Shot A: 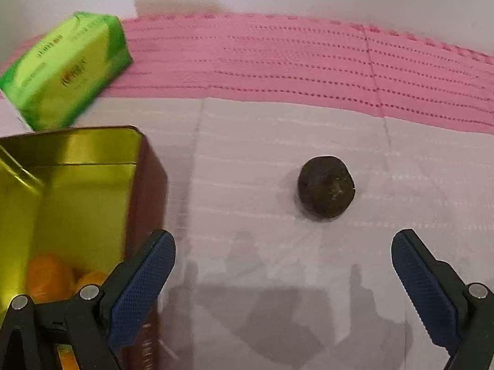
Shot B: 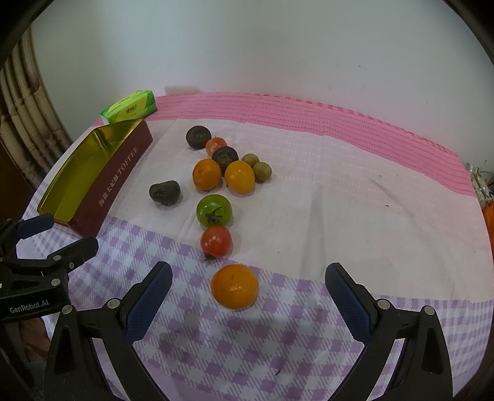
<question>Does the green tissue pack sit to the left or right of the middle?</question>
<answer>Left</answer>
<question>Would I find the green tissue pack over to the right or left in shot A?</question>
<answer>Left</answer>
